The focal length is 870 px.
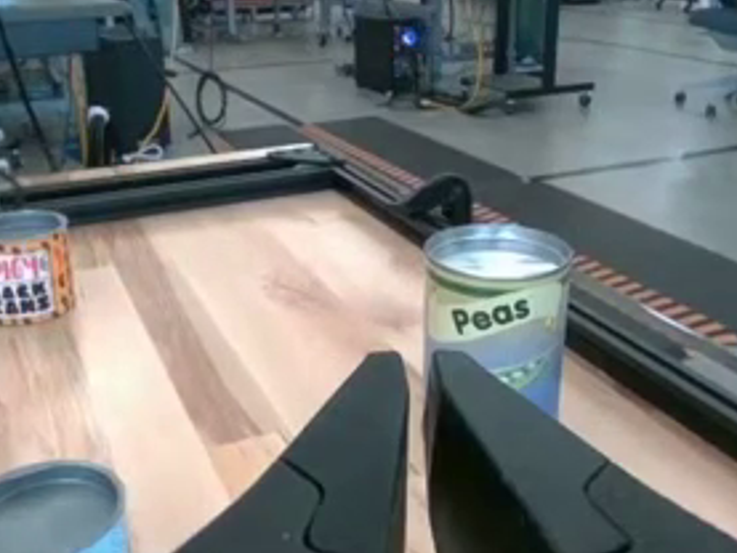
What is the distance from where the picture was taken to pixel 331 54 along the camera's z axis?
5.39m

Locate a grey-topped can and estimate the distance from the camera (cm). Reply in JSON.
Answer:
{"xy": [43, 511], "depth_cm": 35.2}

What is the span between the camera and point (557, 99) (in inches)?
194.39

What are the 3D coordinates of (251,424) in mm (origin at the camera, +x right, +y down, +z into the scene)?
(-62, 77, 453)

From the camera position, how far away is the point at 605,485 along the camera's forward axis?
2.80 inches

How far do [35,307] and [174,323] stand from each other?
0.09 metres

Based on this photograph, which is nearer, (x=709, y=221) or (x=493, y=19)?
(x=709, y=221)

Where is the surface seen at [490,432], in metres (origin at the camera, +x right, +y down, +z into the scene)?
(0.011, 0.014, 0.081)

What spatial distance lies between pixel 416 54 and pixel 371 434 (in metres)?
4.95

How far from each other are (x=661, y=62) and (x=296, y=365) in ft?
17.55

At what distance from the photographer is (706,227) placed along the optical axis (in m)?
3.07

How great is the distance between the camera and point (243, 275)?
63.9cm

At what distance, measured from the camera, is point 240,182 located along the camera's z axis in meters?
0.80

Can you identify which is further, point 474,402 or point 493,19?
point 493,19

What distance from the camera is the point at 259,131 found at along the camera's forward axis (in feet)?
13.65

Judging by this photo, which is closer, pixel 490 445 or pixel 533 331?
pixel 490 445

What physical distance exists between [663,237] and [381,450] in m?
3.09

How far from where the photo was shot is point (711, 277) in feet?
8.81
